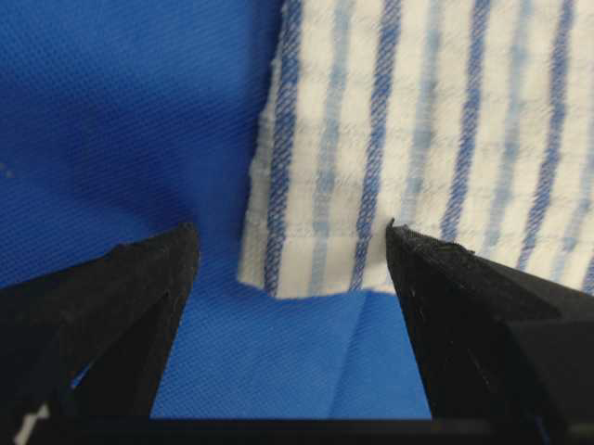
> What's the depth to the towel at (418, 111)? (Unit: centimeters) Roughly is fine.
I'd estimate 15 cm.
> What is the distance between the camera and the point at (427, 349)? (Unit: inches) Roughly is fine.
I'd estimate 5 in.
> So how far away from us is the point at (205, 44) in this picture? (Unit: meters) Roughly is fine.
It's 0.14 m away.
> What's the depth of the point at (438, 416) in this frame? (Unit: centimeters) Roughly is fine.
Roughly 12 cm.
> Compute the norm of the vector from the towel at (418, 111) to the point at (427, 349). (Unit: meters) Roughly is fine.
0.06 m
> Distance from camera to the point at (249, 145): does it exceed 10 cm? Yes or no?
yes
